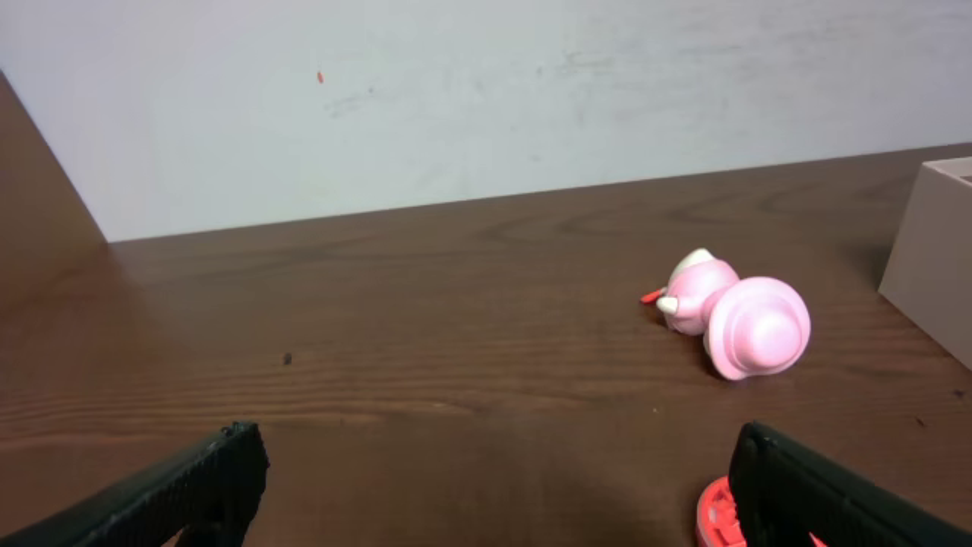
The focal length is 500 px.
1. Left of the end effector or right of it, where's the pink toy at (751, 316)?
right
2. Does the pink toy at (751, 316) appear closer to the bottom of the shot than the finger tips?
no
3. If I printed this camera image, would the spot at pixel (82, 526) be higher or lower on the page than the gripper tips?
lower
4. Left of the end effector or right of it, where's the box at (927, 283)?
right
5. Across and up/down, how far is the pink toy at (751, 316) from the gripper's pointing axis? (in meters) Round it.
right 0.16 meters, down 0.08 meters
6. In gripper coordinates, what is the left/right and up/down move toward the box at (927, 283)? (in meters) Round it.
right 0.29 meters, down 0.07 meters
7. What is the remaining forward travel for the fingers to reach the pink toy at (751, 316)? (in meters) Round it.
0.18 meters
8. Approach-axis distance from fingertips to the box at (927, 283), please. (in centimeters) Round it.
22 centimeters
